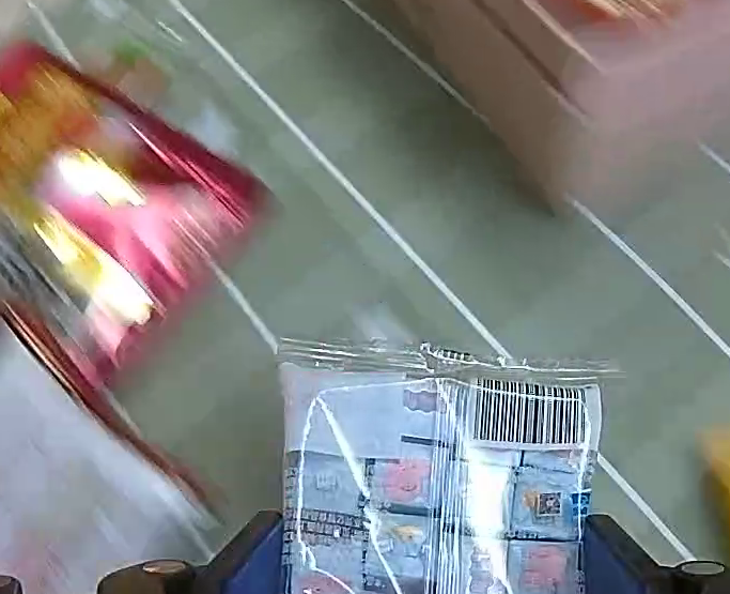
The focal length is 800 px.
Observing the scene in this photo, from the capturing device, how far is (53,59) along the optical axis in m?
0.274

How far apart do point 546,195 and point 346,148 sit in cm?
6.7

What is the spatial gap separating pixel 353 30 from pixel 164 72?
0.073m

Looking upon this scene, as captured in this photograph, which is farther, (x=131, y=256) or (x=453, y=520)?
(x=131, y=256)

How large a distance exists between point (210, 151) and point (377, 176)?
0.186 ft

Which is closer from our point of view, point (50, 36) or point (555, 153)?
point (555, 153)

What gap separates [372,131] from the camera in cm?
25.7

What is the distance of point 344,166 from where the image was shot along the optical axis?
25.3cm

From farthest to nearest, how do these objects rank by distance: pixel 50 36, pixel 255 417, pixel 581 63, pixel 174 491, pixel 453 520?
1. pixel 50 36
2. pixel 255 417
3. pixel 174 491
4. pixel 581 63
5. pixel 453 520

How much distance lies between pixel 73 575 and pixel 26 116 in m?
0.159

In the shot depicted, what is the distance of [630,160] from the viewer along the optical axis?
0.704ft

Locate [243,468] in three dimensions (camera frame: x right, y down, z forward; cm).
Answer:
(-3.4, 4.6, 21.4)

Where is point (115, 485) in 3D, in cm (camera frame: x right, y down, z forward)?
(-6.7, 4.9, 20.0)

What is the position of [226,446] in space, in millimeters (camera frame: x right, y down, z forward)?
(-39, 41, 217)

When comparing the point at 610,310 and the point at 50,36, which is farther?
the point at 50,36

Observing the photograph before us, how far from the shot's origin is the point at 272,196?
25.2 cm

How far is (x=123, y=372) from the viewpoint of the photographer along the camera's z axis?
226 millimetres

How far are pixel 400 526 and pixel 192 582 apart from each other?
0.045 m

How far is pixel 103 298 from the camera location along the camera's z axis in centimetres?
23.0

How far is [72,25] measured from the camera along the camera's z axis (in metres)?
0.311

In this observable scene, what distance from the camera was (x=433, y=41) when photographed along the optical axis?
26.4 centimetres

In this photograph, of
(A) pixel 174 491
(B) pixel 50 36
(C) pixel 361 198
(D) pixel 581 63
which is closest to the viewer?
(D) pixel 581 63

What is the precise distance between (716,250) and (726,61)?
0.186 ft
